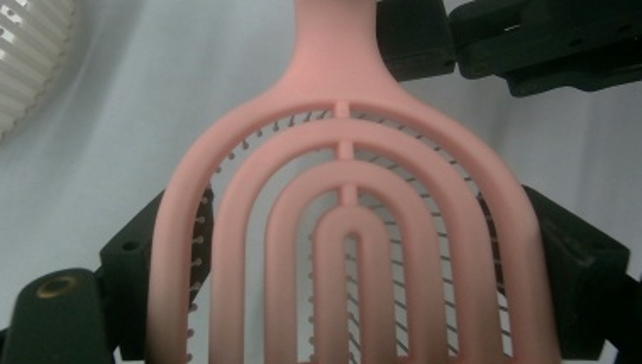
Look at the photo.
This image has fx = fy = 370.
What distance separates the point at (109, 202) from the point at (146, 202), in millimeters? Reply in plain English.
approx 18 mm
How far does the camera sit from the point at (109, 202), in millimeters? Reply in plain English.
169 mm or so.
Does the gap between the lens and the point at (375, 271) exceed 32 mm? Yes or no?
Yes.
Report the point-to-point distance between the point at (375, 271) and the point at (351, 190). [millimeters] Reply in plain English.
Close to 15 mm.
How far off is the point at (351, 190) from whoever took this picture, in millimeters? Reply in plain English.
Its depth is about 68 mm.
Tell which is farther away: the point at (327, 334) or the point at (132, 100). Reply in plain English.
The point at (132, 100) sits farther back.
